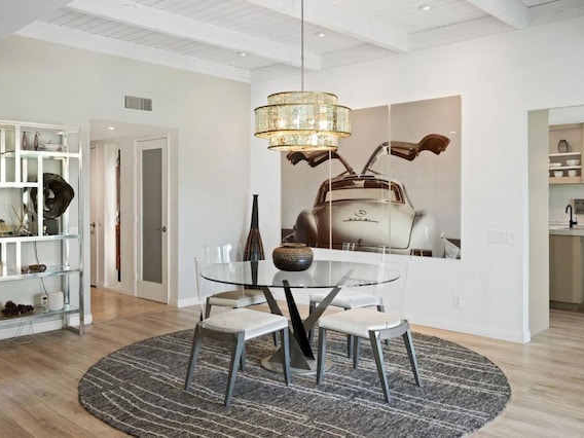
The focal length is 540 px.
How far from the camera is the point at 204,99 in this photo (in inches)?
257

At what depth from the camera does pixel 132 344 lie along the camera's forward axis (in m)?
4.72

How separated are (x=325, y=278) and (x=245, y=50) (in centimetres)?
288

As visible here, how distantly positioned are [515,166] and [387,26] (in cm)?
177

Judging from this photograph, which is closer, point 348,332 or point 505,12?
point 348,332

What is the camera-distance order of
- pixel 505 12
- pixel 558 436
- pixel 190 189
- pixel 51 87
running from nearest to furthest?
pixel 558 436
pixel 505 12
pixel 51 87
pixel 190 189

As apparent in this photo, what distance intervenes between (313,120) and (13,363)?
2.96m

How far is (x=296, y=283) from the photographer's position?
3580 millimetres

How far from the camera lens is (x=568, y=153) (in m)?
8.30

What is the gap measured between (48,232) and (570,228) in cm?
563

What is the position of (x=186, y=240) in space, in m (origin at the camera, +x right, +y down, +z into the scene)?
(-1.25, 0.25, 6.47)

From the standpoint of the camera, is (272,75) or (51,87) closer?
(51,87)

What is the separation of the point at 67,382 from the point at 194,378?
0.87 metres

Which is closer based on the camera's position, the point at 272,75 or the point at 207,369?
the point at 207,369

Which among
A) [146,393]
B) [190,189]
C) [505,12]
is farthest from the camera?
[190,189]

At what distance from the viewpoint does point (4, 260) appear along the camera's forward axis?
483 cm

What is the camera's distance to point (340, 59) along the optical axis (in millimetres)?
6055

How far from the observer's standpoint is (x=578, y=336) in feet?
16.3

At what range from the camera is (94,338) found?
4966 mm

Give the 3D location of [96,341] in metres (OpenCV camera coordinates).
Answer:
(-1.75, 1.10, 4.86)

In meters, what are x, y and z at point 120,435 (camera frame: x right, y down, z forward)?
(-0.92, 1.17, 2.93)

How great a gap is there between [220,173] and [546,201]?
3.73m

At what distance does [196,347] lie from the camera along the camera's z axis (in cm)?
357
